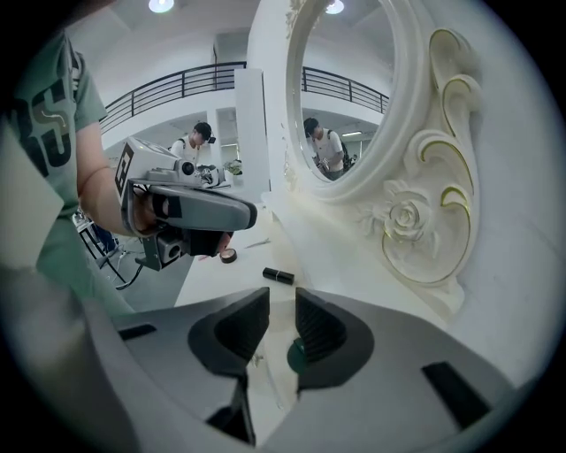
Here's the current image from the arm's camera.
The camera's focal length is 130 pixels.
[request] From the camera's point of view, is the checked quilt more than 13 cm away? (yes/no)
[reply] Checked quilt not visible.
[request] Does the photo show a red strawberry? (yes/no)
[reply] No.
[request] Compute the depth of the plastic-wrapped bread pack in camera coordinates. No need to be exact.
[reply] No plastic-wrapped bread pack in this image.
